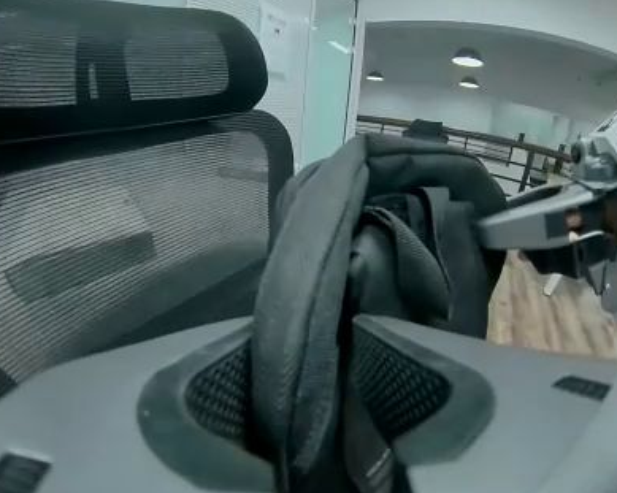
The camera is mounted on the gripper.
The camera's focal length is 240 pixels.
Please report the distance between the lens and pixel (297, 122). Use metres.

1.769 metres.

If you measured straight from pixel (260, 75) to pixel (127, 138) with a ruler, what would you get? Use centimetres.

18.2 centimetres.

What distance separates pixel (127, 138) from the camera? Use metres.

0.208 metres.

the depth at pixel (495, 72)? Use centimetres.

343.3 centimetres.

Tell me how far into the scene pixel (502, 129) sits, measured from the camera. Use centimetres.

402.4 centimetres.

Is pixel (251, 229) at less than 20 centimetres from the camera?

No.

